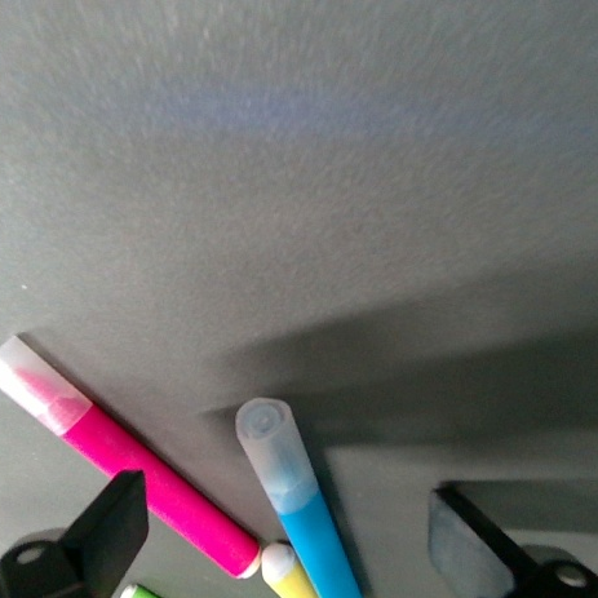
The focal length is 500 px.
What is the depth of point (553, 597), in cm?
9.4
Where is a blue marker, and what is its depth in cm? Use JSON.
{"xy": [266, 429], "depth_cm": 12.1}
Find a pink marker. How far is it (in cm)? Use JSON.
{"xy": [20, 373], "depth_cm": 15.7}
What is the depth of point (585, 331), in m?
0.084
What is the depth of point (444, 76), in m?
0.066
